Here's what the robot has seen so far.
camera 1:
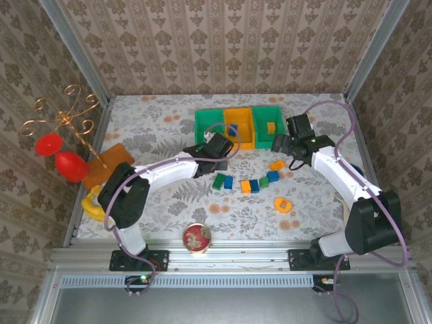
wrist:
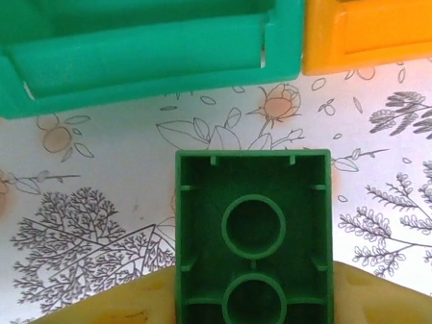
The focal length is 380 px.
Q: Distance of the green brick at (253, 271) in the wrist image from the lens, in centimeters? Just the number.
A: 8.3
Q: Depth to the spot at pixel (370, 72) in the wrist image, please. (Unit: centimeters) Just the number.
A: 18.1
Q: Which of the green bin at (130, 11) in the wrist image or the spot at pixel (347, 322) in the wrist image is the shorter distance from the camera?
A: spot at pixel (347, 322) in the wrist image
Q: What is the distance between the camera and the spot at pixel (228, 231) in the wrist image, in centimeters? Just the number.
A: 8.3
